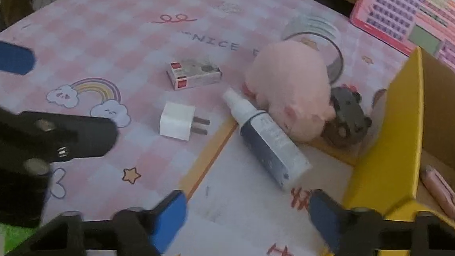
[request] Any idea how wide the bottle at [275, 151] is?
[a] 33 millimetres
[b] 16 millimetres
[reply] [a] 33 millimetres
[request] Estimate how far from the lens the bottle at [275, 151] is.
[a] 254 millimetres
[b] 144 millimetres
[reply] [a] 254 millimetres
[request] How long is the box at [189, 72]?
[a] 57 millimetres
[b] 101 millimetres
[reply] [a] 57 millimetres
